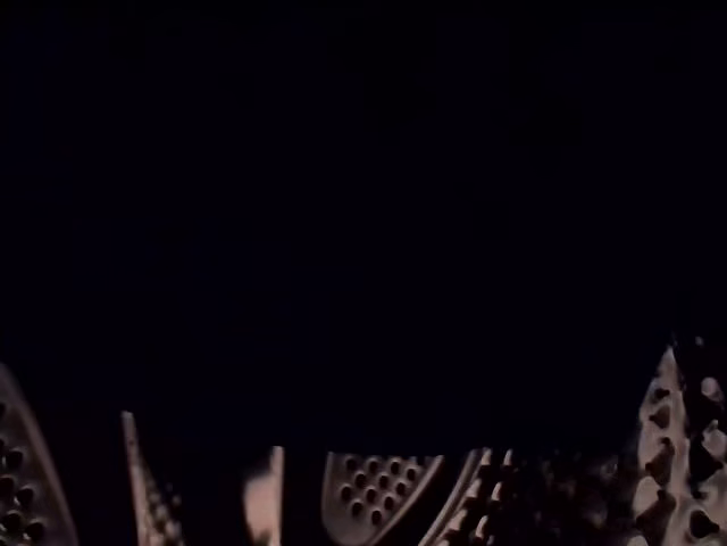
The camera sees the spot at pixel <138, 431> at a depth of 0.080 meters.
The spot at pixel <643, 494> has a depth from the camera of 0.146 meters.
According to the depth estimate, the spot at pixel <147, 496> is 0.077 meters from the camera.
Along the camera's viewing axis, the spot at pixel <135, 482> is 0.077 meters out.
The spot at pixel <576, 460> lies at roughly 0.090 meters from the camera.
